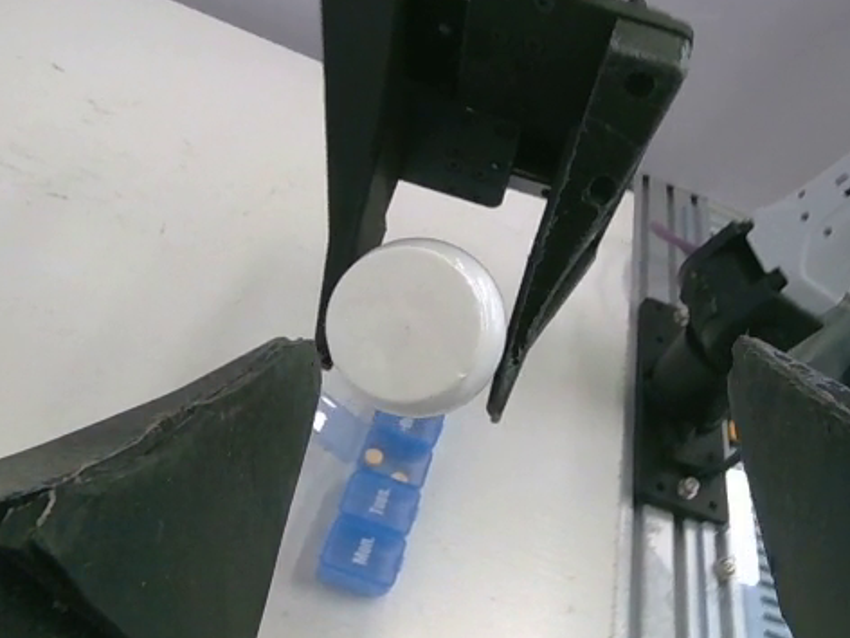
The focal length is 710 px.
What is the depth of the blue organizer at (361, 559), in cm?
37.4
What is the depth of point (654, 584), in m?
0.42
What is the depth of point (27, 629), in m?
0.07
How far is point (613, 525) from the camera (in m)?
0.44
